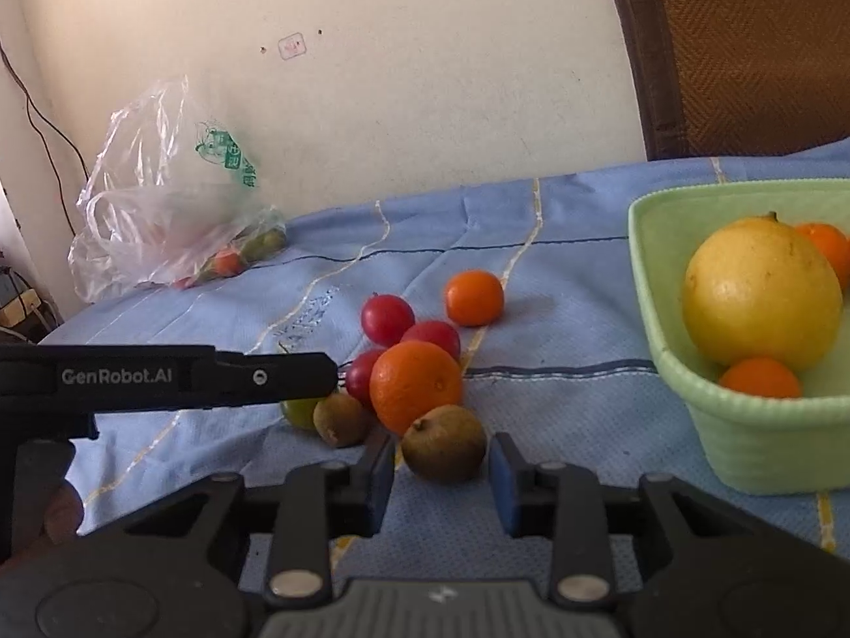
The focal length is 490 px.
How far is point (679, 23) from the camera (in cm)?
28.5
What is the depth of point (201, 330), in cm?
37.2
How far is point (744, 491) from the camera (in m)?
0.126
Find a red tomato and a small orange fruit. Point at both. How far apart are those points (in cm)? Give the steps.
Red tomato: at (386, 316), depth ~ 26.0 cm
Small orange fruit: at (473, 295), depth ~ 25.5 cm
Gap across the image ~ 4.7 cm
Depth gap = 26.0 - 25.5 = 0.5 cm
Distance = sqrt(gap across the image**2 + depth gap**2) = sqrt(4.7**2 + 0.5**2) = 4.7 cm
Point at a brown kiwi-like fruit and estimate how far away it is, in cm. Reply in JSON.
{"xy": [444, 445], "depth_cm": 13.8}
